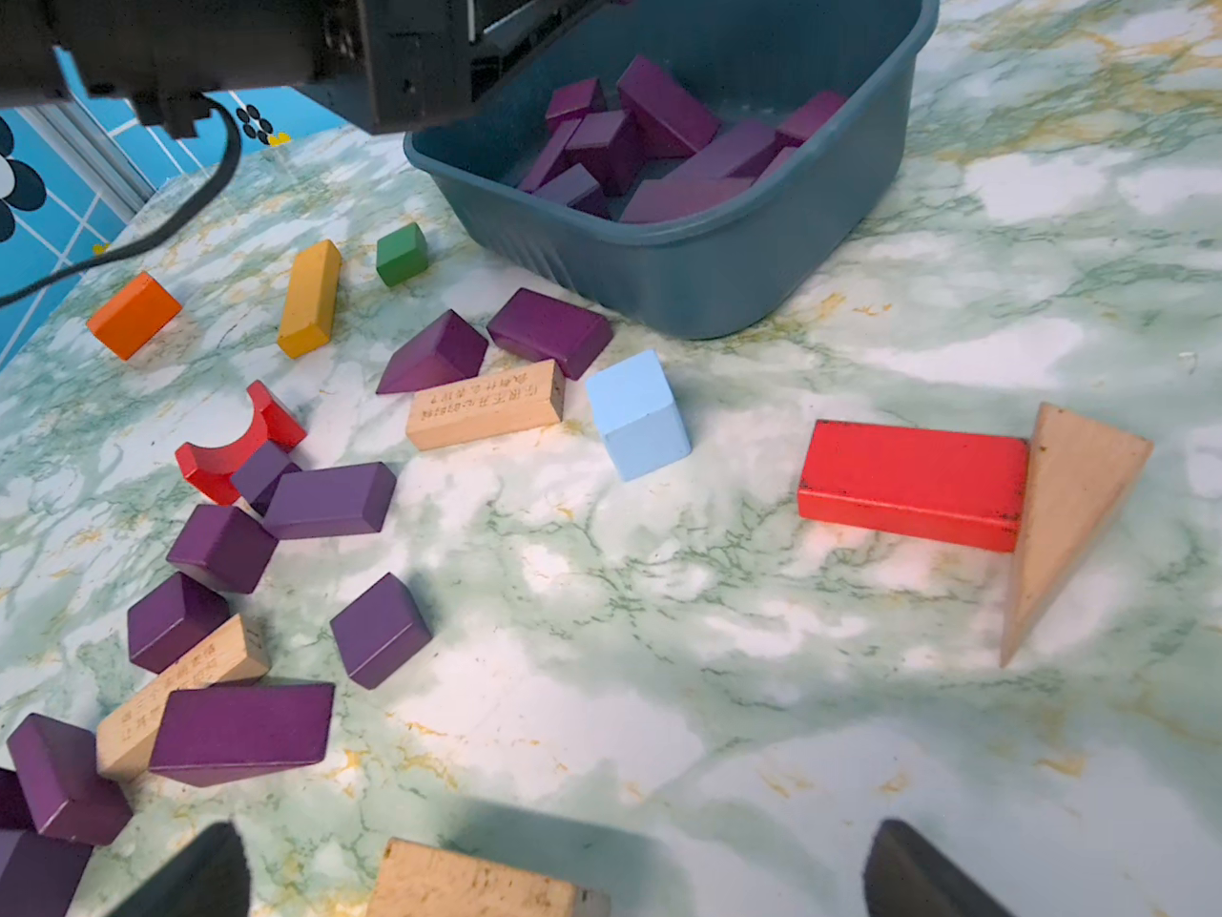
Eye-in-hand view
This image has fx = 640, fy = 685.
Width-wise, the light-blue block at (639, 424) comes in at 2.8 centimeters.
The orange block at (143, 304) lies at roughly 48.1 centimeters from the camera.
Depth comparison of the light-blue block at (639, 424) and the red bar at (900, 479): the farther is the light-blue block.
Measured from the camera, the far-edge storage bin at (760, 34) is 30.8 centimeters away.
